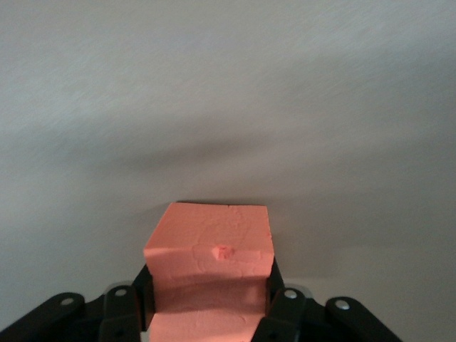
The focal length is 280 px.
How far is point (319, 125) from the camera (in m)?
0.160
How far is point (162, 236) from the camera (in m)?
0.141
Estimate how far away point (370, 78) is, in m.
0.151
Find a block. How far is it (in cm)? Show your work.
Pixel: (209, 252)
Edge pixels: (150, 272), (270, 272)
Span in the image = 270 - 150 = 120 px
Real span ≈ 5.8 cm
Distance = focal length × real span / span in the image = 280 × 5.8 / 120 = 13.5 cm
